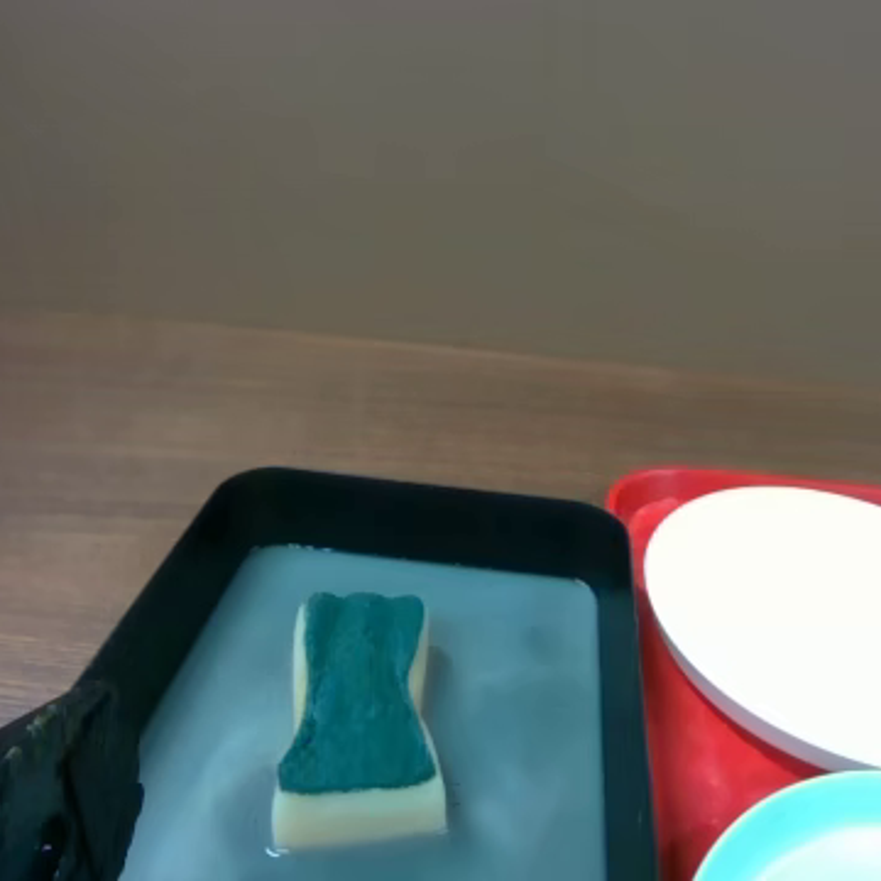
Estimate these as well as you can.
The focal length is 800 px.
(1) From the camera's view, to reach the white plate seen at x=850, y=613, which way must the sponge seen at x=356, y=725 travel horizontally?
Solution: right
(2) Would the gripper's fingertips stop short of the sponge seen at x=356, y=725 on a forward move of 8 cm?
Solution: yes
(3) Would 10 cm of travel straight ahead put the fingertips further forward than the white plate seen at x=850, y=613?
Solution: no
